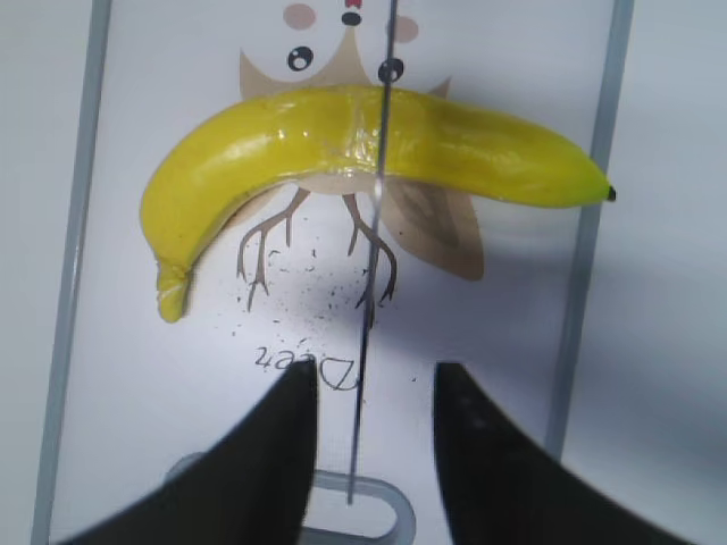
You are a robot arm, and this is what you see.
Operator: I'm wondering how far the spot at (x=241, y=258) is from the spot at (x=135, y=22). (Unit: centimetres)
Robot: Roughly 10.8 centimetres.
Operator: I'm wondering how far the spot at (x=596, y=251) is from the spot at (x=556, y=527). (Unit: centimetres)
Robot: Roughly 18.9 centimetres.
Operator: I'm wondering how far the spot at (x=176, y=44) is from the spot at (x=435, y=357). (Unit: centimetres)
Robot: Roughly 17.1 centimetres.
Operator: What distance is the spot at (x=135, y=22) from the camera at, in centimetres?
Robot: Roughly 23.6 centimetres.
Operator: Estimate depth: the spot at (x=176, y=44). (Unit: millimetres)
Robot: Roughly 235 millimetres.
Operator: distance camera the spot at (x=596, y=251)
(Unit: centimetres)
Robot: Roughly 23.4 centimetres.
